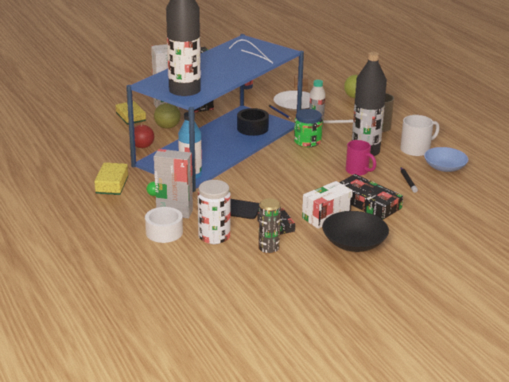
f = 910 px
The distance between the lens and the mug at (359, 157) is 259 centimeters.
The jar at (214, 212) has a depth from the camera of 225 centimeters.
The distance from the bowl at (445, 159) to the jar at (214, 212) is 82 centimeters.
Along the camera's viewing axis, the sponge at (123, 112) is 289 centimeters out.
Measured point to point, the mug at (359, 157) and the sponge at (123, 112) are 79 centimeters apart.
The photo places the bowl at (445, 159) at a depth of 270 centimeters.
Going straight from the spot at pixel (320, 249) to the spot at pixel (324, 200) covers 14 centimeters.
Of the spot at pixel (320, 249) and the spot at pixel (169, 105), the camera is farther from the spot at pixel (169, 105).
